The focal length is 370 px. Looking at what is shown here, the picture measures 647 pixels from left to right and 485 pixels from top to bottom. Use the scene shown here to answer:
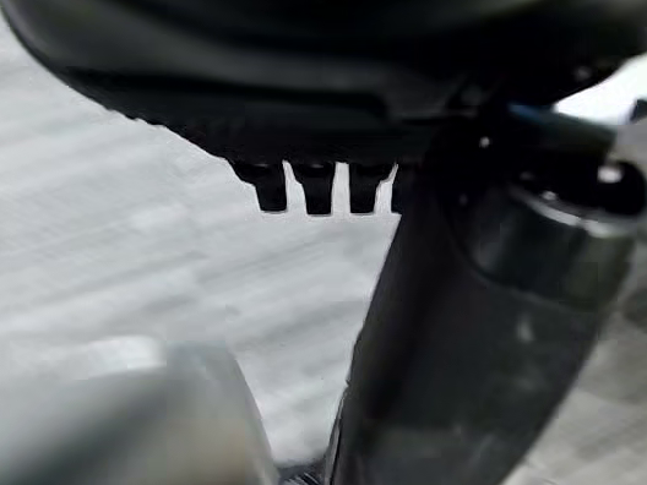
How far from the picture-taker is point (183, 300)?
62.9cm

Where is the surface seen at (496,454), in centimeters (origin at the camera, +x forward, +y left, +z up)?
(6.8, -3.3, -4.1)

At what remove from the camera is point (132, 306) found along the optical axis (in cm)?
62.0

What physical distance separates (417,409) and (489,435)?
1.4 cm

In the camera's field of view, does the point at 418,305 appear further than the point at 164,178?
No

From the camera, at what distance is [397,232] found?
6.8cm

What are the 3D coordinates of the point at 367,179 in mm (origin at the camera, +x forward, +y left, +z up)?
(128, -15, 22)

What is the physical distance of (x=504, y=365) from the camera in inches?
2.34

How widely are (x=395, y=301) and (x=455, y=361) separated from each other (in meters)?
0.01

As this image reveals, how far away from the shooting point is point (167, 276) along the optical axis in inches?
24.93

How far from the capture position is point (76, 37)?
55 millimetres

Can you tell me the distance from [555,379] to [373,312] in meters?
0.03

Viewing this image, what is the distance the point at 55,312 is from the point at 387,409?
2.288ft

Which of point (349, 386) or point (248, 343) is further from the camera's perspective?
point (248, 343)

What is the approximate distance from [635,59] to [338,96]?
0.04 meters

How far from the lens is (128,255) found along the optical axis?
0.63 metres

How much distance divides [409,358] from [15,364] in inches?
28.94

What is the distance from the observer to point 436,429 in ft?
0.23

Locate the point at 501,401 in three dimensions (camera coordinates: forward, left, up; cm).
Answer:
(6.2, -3.1, -2.7)

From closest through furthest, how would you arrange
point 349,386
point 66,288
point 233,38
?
point 233,38 < point 349,386 < point 66,288

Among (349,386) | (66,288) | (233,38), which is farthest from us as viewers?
(66,288)

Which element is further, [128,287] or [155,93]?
[128,287]

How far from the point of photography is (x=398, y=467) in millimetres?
78
